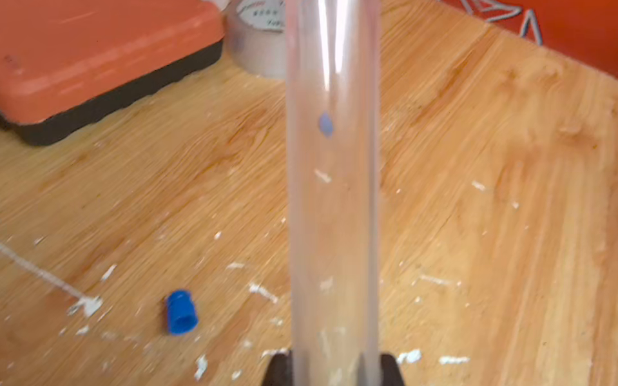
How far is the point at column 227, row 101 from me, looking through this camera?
About 40.3 centimeters
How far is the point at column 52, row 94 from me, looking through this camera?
About 31.9 centimeters
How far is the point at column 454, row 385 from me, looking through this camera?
About 26.9 centimeters
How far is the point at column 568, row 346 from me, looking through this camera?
About 29.0 centimeters
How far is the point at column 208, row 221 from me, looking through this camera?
About 32.2 centimeters
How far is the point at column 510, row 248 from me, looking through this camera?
About 33.3 centimeters
